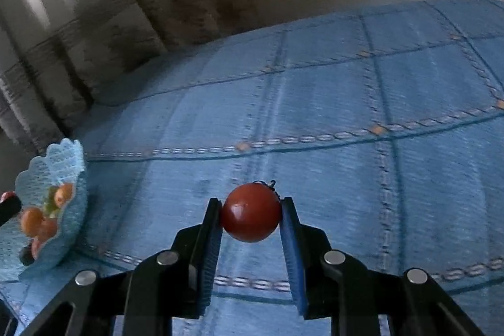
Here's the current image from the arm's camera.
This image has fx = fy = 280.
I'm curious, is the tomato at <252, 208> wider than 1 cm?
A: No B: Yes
B
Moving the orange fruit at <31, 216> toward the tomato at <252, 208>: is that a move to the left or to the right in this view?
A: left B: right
B
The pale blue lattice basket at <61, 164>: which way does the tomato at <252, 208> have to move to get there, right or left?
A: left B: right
A
